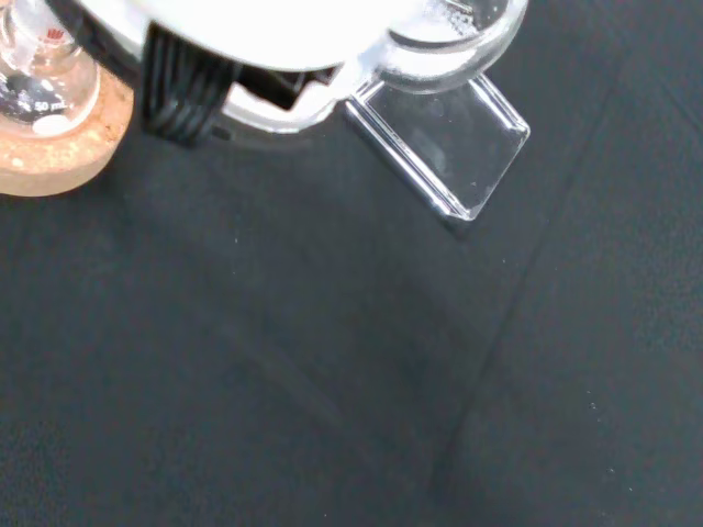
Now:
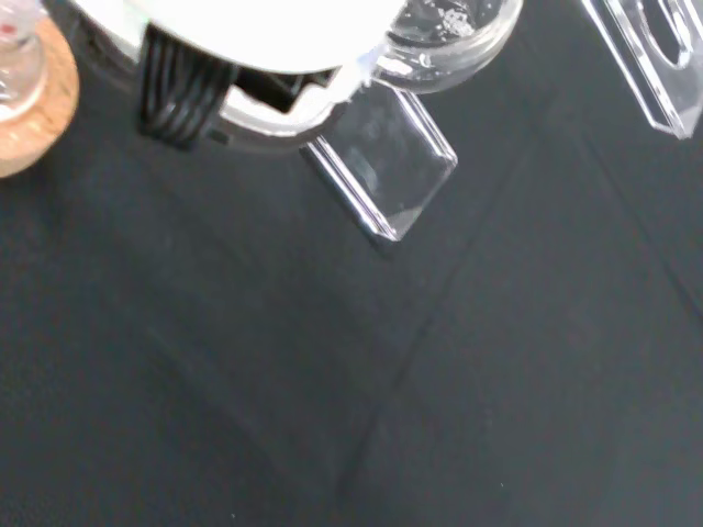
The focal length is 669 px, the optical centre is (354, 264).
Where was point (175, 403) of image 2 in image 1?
[257, 403]
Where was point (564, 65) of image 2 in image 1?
[638, 20]
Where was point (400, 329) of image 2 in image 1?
[484, 314]
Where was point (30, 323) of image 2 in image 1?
[108, 331]
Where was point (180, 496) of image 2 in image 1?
[271, 498]
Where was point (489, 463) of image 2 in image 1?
[595, 450]
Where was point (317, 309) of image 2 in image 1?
[394, 298]
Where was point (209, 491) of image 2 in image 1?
[299, 491]
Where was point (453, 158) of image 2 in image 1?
[525, 129]
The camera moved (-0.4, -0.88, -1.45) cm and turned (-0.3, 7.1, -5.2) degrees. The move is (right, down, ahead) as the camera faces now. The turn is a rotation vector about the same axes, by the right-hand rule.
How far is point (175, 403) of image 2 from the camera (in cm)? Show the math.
Match in image 1: (257, 403)
Lens distortion: small
Without the rotation = (257, 403) rotated by (0.3, -7.1, 5.2) degrees = (158, 390)
Disparity in x = 158 − 175 = -17 px
Pixels from centre = 158 − 354 = -196 px
Depth = (focal length × move right − pixels from centre × move ahead) ÷ disparity = (669 × (-0.4) − (-196) × (-1.45)) ÷ (-17) = (-267.6 − 284.2) ÷ (-17) = -551.8 ÷ (-17) = 32.5 cm
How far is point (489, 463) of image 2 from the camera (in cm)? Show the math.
Match in image 1: (595, 450)
Lens distortion: small
Without the rotation = (595, 450) rotated by (0.3, -7.1, 5.2) degrees = (488, 457)
Disparity in y = 457 − 463 = -6 px, too small to triangulate
Depth ≈ 44.4 cm
